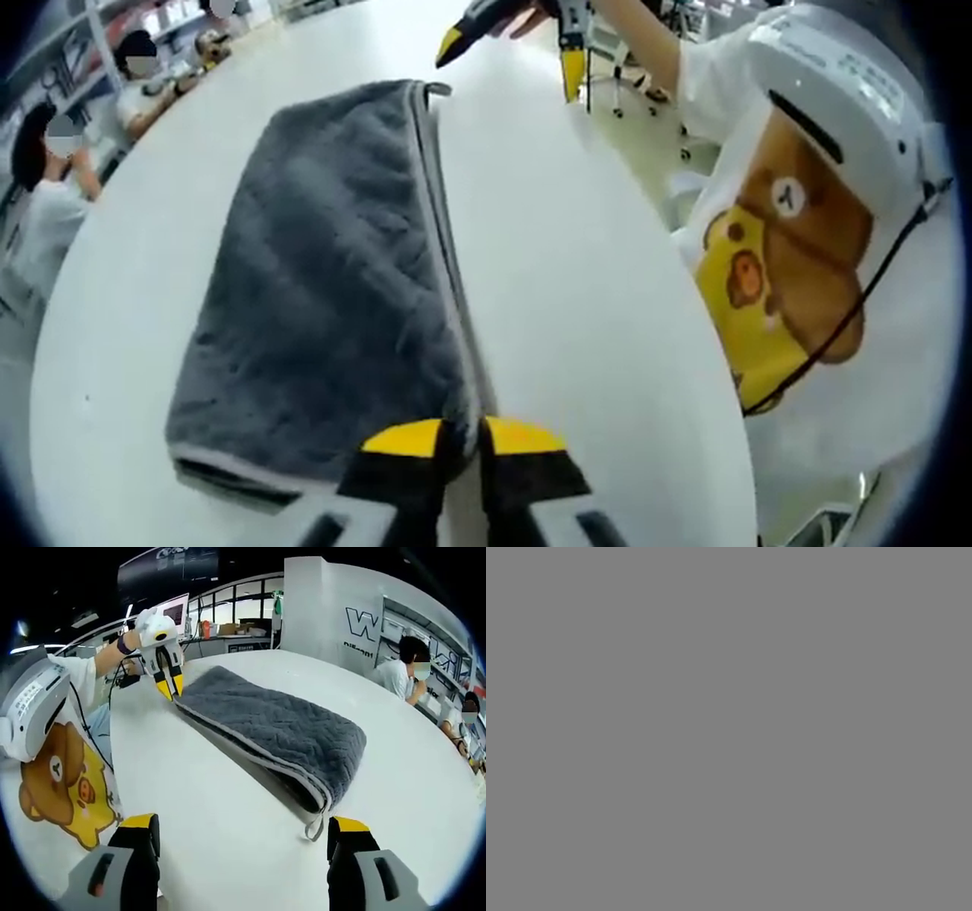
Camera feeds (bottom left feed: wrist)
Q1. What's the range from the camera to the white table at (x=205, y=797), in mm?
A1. 177 mm

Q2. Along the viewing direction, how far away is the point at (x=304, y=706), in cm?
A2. 26.3 cm

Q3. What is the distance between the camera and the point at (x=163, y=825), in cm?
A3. 14.4 cm

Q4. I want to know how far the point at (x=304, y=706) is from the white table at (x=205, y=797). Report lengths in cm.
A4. 21.6 cm

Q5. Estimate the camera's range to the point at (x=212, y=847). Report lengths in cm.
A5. 13.2 cm

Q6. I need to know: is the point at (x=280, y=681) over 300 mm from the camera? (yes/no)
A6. Yes

